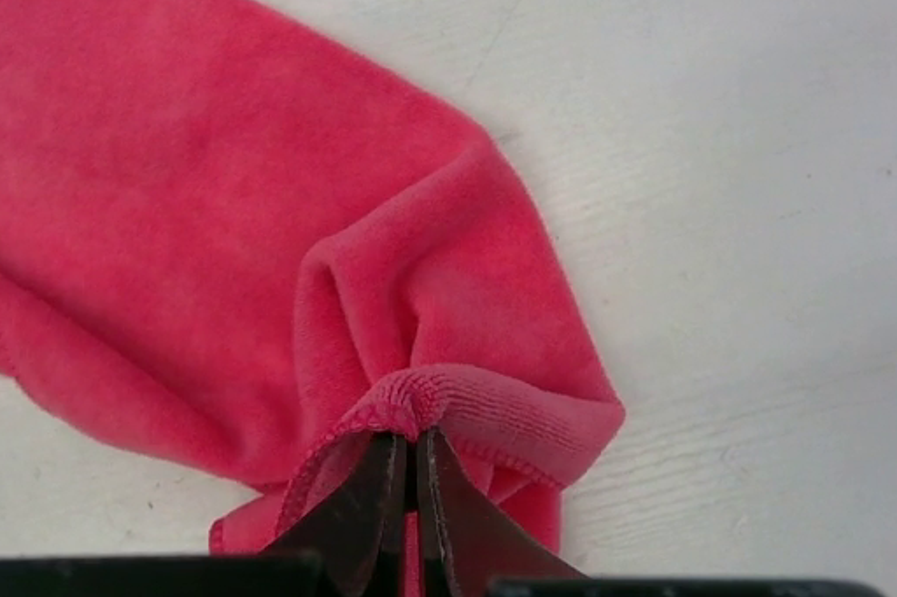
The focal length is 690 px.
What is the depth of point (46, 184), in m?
0.24
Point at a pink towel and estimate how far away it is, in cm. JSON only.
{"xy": [134, 198], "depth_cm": 24.0}
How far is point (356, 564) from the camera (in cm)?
7.8
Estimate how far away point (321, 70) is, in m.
0.23
